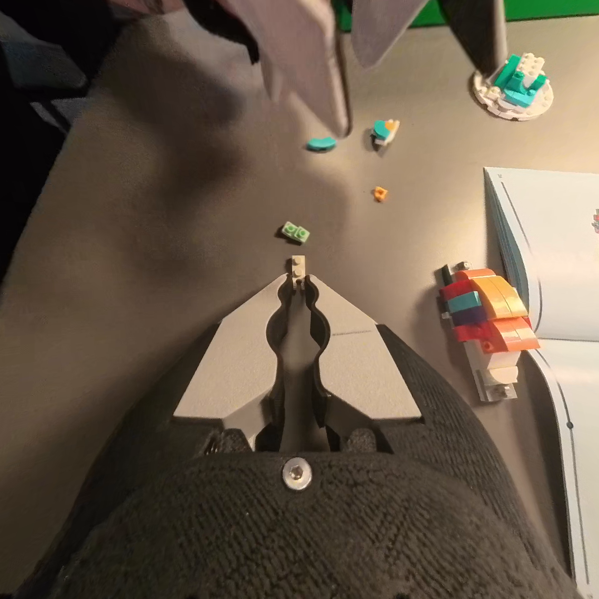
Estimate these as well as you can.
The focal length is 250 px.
Could you estimate how far pixel x=278, y=117 is from the camera? In centimetres, please. A rough figure will do. Use a full sentence. Pixel x=278, y=117 has a depth from the camera of 19cm.
What distance separates pixel x=516, y=342 from the camera? In centimetres, please. A rough figure will do. Use a full sentence. The range from the camera to pixel x=516, y=342 is 12cm.
please estimate depth for pixel x=257, y=141
In centimetres, please. A rough figure will do. Use a full sentence. The distance between the lens and pixel x=257, y=141 is 19cm.
